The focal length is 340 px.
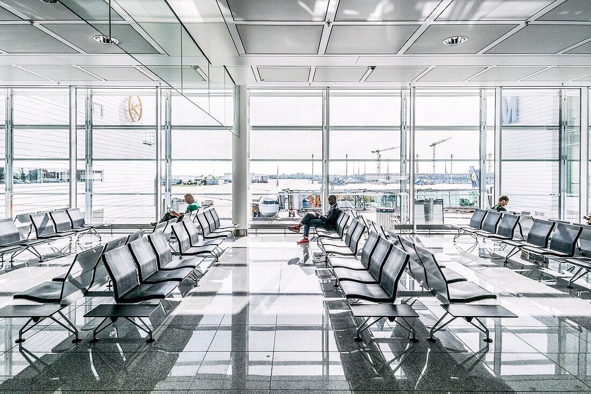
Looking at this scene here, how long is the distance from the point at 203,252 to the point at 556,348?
436 centimetres

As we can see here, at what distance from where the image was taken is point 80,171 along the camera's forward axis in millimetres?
9430

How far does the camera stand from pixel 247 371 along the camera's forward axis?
273cm

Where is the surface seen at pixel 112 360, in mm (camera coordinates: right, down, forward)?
(-1543, 1373, 2875)

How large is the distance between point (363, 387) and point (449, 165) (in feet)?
27.9

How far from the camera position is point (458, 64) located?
7125 millimetres

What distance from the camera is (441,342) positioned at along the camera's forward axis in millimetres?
3209

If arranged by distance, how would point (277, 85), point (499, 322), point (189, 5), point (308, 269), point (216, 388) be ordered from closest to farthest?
point (216, 388)
point (499, 322)
point (189, 5)
point (308, 269)
point (277, 85)

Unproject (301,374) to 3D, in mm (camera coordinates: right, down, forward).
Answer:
(44, 1393, 2678)

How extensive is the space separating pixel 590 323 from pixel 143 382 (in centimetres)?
442

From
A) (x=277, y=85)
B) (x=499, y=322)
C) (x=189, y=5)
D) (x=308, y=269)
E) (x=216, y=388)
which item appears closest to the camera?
(x=216, y=388)

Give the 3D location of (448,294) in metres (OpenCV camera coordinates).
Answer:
(1.44, 0.92, 3.22)

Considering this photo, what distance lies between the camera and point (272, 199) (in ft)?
32.2

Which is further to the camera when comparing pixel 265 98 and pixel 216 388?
pixel 265 98

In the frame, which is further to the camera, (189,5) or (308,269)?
(308,269)

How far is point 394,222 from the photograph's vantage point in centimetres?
954

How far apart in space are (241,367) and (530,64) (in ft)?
26.5

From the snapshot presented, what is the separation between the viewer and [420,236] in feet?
30.6

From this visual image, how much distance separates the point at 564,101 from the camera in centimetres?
960

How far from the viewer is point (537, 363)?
285 centimetres

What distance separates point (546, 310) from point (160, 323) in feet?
14.3

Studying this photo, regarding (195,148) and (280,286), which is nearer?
(280,286)

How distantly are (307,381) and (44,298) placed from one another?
2580 mm
